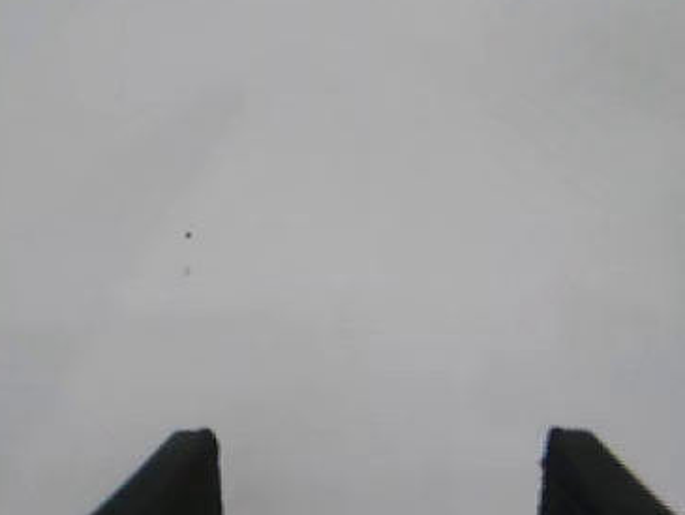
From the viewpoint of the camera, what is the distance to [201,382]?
15.76 inches

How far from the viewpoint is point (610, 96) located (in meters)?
0.478

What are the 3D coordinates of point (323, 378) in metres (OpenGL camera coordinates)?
(-0.008, -0.050, -0.397)

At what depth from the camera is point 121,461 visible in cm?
38.3

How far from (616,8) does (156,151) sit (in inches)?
9.93

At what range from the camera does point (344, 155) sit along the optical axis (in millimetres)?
468

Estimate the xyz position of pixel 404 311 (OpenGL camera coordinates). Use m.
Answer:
(0.027, -0.023, -0.413)

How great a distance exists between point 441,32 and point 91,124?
0.186m

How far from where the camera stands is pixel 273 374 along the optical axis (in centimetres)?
39.9

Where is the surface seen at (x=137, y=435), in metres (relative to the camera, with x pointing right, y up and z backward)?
(-0.081, -0.071, -0.389)

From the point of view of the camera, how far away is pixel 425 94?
0.488 metres

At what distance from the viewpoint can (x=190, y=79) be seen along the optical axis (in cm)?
50.5

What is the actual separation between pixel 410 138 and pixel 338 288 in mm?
93

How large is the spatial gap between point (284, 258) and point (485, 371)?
4.11 inches

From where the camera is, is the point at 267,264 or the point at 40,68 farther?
the point at 40,68

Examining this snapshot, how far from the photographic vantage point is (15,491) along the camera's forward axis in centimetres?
37.8

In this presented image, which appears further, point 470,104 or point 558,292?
point 470,104

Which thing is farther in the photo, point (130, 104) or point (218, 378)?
point (130, 104)

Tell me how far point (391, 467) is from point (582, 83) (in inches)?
8.92

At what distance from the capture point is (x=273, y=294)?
42.3 centimetres

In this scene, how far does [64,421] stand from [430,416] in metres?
0.147
